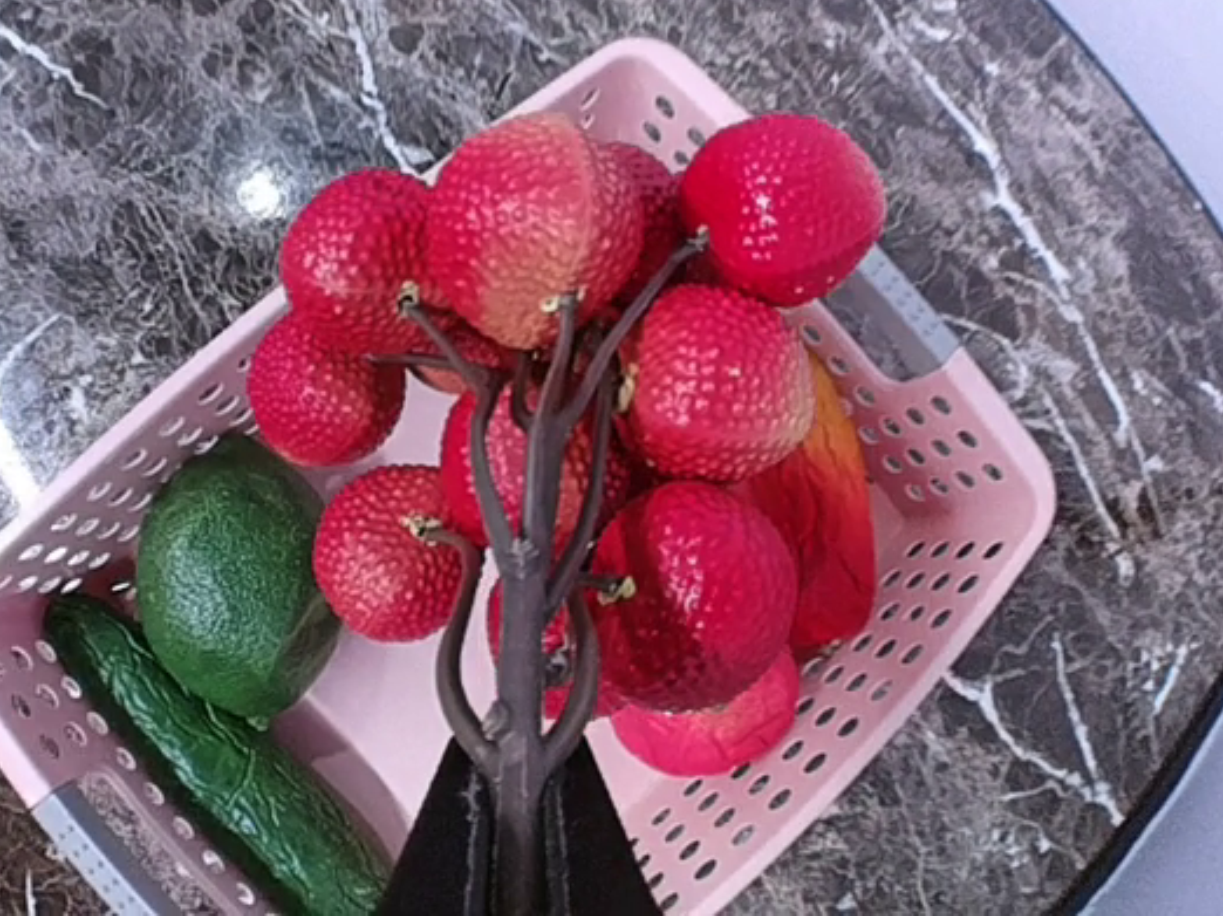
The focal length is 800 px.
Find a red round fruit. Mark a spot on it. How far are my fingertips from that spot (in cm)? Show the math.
Where the fingertips would meet: pixel (517, 762), depth ≈ 9.4 cm
Red round fruit: pixel (326, 406), depth ≈ 15.5 cm
Forward = object depth - fingertip depth = 15.5 - 9.4 = 6.1 cm
Right of the fingertips ≈ -3.7 cm
Down from the fingertips ≈ -4.2 cm
Straight-line distance = sqrt(forward^2 + right^2 + down^2) = sqrt(6.1^2 + (-3.7)^2 + (-4.2)^2) = 8.3 cm
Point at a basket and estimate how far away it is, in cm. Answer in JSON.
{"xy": [961, 476], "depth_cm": 24.5}
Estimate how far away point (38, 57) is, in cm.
31.8
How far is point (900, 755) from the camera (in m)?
0.271
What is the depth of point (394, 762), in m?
0.258
